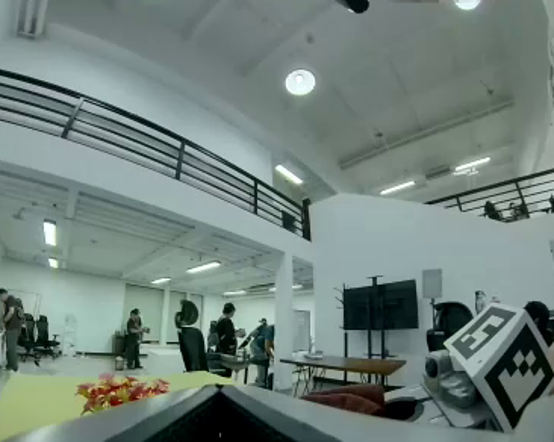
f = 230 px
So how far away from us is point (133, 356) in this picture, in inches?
Around 156.4 inches.
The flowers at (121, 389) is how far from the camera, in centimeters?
24.9 centimeters from the camera.
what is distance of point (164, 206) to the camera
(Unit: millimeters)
Somewhere near 2532 millimeters.
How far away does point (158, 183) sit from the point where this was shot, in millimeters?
Estimated at 2537 millimeters.
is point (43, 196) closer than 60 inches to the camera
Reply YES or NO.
NO.
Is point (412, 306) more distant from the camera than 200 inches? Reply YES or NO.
NO.
